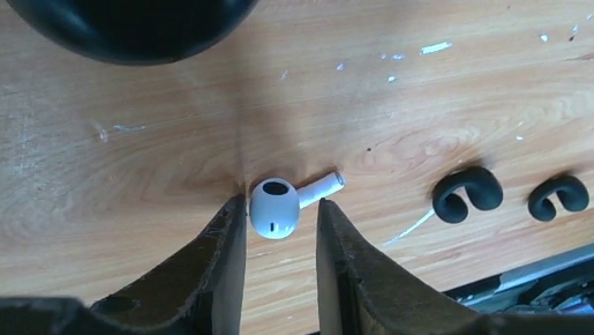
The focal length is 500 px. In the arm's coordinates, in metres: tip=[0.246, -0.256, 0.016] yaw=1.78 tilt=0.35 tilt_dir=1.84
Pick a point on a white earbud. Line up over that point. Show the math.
White earbud: at (278, 201)
Spot straight below the gripper: (281, 209)
Gap right in the picture: about 0.000 m
Gap up in the picture: about 0.003 m
Picture right, in the arm's axes = (cos(yaw), sin(yaw)) = (cos(1.78), sin(1.78)) = (-0.208, 0.978)
Picture up, in the arm's axes = (-sin(yaw), cos(yaw)) = (-0.978, -0.208)
Move = gap right * picture right + gap up * picture up = 0.000 * (-0.208, 0.978) + 0.003 * (-0.978, -0.208) = (-0.003, -0.001) m
Target = tip + move = (0.246, -0.256) + (-0.003, -0.001) = (0.243, -0.257) m
Length of the move = sqrt((-0.003)^2 + (-0.001)^2) = 0.003 m
Already lined up (within 0.02 m)? 0.003 < 0.02, so yes
